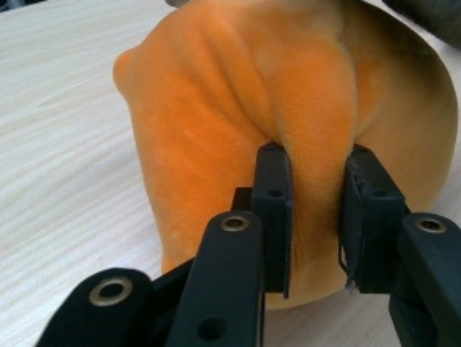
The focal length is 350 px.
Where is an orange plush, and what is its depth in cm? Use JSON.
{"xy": [278, 63], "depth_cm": 11.0}
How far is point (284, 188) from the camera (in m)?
0.080
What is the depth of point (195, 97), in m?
0.125
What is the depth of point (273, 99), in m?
0.095
